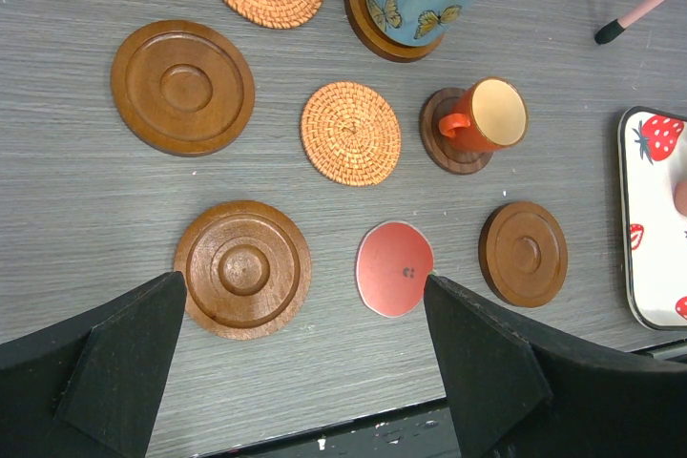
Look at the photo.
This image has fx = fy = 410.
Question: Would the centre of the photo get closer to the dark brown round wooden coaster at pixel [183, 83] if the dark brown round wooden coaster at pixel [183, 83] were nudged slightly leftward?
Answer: no

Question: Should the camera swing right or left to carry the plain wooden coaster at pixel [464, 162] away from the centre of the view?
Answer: left

